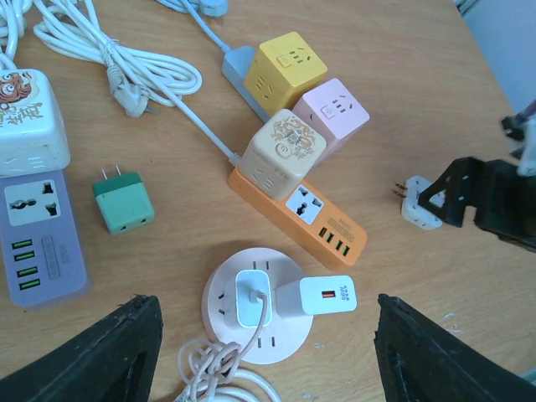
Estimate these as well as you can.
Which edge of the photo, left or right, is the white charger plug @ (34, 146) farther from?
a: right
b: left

a: right

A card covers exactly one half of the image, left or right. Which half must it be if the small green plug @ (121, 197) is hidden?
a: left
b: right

a: left

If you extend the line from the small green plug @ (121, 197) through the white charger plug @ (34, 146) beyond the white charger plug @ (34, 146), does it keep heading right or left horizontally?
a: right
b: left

b: left

